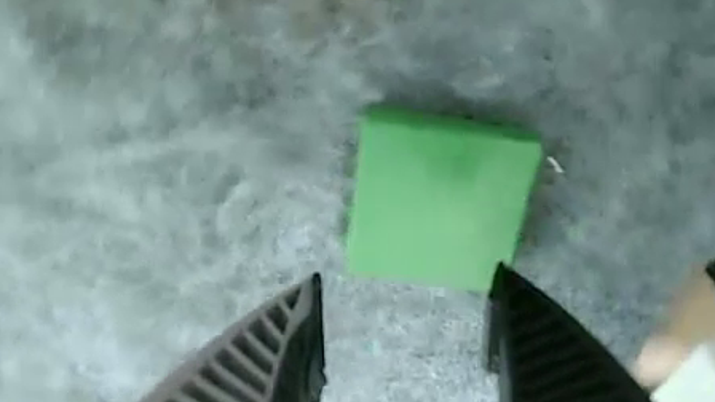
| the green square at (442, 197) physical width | 35mm |
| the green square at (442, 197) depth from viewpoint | 149mm |
